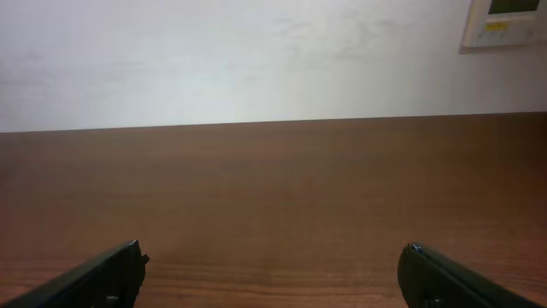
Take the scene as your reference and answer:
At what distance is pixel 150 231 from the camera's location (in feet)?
1.158

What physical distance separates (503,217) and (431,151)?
16.6cm

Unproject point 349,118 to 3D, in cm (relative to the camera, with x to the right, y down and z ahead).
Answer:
(17.4, -7.7, 61.8)

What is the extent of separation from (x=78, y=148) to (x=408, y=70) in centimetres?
70.4

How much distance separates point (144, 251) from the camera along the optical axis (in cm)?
32.4

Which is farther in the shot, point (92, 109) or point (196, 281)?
point (92, 109)

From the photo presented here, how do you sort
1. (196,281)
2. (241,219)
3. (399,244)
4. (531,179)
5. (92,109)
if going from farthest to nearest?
(92,109) → (531,179) → (241,219) → (399,244) → (196,281)

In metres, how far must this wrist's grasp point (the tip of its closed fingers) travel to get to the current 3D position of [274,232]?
0.252

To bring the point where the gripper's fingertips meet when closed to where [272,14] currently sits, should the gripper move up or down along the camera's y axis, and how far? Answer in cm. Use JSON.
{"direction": "up", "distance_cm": 29.9}

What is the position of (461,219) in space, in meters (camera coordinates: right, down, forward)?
(0.233, 0.081, 0.336)

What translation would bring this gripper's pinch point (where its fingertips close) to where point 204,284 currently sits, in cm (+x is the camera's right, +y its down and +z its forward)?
(-6.7, 9.9, 18.6)

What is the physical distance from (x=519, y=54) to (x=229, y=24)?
56.2 centimetres

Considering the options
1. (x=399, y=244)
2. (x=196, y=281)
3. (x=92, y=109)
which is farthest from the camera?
(x=92, y=109)

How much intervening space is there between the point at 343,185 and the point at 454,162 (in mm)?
192

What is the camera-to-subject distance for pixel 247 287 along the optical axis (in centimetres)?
27.5

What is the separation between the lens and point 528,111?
1.912 feet

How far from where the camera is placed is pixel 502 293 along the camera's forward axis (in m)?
0.060

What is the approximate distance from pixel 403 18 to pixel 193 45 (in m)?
0.410

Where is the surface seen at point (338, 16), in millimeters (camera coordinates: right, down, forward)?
(127, -258, 523)

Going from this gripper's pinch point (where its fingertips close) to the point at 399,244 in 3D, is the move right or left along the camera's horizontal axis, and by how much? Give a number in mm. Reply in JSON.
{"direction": "right", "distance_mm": 144}

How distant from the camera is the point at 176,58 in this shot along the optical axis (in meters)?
0.573

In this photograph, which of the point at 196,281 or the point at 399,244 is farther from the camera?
the point at 399,244

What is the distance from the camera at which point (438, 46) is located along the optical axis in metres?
0.534

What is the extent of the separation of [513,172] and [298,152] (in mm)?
328

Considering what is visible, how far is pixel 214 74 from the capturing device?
0.586m

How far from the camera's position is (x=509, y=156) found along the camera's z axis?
1.465 ft

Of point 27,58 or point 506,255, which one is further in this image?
point 27,58
